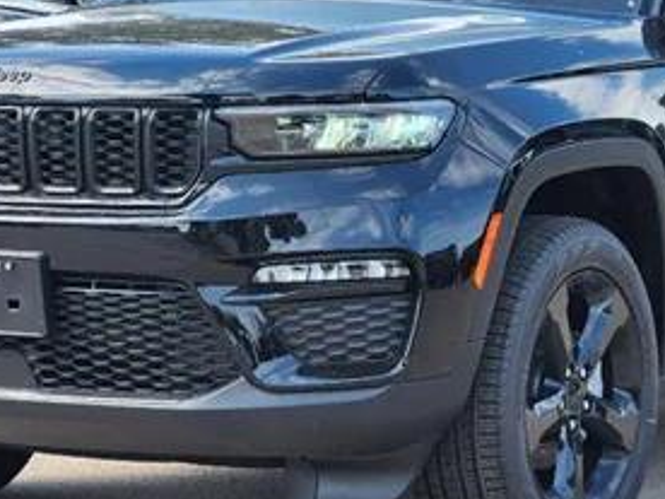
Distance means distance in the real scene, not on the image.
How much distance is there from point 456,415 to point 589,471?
0.64 metres

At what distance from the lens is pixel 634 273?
591 centimetres

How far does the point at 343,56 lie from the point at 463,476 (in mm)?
930

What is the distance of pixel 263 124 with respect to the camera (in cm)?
526

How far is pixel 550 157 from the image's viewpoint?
5.61 meters

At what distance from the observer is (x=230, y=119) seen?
207 inches

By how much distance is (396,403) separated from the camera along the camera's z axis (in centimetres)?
526

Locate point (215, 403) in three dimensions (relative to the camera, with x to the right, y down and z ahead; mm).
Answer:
(-237, 313, 5271)

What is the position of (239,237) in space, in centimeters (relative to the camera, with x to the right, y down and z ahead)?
(-19, -2, 522)

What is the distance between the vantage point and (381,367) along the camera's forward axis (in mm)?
5274

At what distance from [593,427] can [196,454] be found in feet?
3.33

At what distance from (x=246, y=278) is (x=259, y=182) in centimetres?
20

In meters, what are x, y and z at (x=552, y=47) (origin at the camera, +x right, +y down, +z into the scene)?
(0.50, -0.46, 5.80)

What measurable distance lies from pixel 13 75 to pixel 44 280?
46 cm

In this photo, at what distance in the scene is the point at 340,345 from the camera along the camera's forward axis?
5283 millimetres

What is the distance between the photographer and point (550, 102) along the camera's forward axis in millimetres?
5661

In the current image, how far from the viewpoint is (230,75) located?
5301mm

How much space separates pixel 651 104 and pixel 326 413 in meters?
1.29
